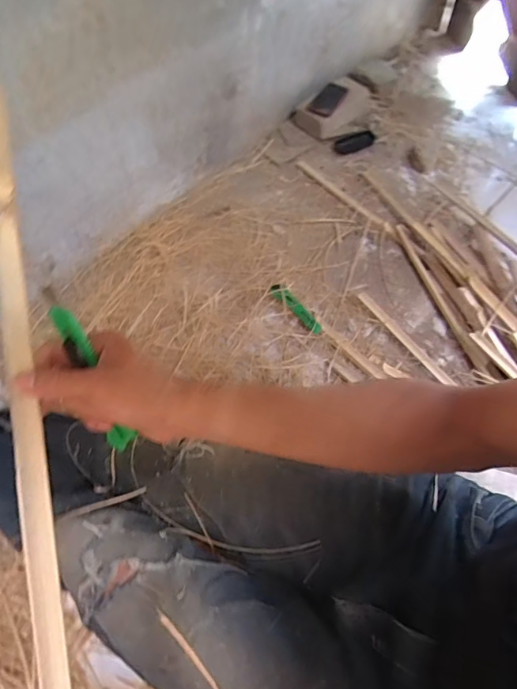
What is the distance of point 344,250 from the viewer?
1101 millimetres

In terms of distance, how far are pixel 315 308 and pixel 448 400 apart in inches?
25.14

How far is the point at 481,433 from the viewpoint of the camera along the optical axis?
1.291ft

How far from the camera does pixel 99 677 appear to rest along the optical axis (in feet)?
2.328

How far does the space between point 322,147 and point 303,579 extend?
1135 millimetres

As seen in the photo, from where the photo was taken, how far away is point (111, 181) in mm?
1023

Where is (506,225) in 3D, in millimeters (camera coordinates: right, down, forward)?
(601, -288, 1141)

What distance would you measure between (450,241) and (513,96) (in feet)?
2.343

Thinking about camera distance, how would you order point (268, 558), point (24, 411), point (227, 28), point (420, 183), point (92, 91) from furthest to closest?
point (420, 183) > point (227, 28) > point (92, 91) > point (268, 558) > point (24, 411)

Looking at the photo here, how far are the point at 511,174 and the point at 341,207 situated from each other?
481 millimetres

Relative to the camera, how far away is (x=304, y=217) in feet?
3.795

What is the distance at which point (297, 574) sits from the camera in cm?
51.7

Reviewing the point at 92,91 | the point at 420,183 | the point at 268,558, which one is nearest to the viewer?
the point at 268,558

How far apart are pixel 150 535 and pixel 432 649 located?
317 millimetres

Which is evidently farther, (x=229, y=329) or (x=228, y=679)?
(x=229, y=329)

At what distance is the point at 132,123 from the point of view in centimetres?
98.6

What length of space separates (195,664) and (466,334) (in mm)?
799

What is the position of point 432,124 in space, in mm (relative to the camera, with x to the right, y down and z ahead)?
(498, -629, 1347)

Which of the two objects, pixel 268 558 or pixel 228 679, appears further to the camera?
pixel 268 558

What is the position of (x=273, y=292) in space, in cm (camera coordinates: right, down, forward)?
(3.3, -11.1, 99.5)

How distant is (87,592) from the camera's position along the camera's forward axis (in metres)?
0.509

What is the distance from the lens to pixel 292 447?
40.9cm

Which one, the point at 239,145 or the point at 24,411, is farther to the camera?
the point at 239,145
